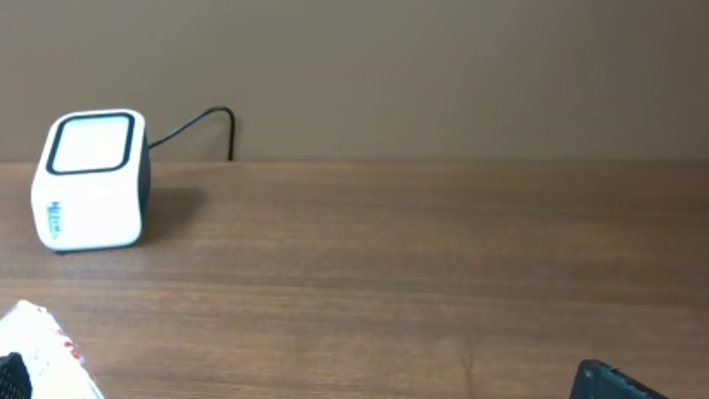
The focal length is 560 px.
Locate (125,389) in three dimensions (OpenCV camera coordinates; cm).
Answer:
(-13.9, 11.6, 33.2)

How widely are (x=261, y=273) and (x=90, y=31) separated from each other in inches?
13.53

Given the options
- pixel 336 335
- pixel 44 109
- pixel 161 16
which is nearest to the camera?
pixel 336 335

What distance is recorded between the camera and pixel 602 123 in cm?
62.5

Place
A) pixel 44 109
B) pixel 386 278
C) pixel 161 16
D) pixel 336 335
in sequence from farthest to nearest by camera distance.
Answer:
pixel 44 109
pixel 161 16
pixel 386 278
pixel 336 335

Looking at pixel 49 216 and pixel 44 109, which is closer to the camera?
pixel 49 216

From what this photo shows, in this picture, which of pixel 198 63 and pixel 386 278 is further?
pixel 198 63

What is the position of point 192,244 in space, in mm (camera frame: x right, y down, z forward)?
(-141, 39, 479)

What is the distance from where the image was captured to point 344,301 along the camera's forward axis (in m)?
0.414

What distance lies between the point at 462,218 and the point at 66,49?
1.490 ft

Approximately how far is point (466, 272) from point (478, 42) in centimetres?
25.8

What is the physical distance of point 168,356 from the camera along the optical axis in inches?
14.12

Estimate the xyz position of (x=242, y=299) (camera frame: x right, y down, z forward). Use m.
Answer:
(-0.083, 0.074, 0.414)

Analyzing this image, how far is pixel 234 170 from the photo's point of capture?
2.022 feet

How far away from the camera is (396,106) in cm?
61.4

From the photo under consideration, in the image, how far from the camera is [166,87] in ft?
1.974

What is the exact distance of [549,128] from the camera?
2.059 feet

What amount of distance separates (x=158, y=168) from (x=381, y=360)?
1.241 ft

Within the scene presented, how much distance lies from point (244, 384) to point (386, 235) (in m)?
0.201

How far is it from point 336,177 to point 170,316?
0.261m

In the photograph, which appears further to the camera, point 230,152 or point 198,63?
point 230,152

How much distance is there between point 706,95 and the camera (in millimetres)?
610

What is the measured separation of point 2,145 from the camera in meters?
0.636
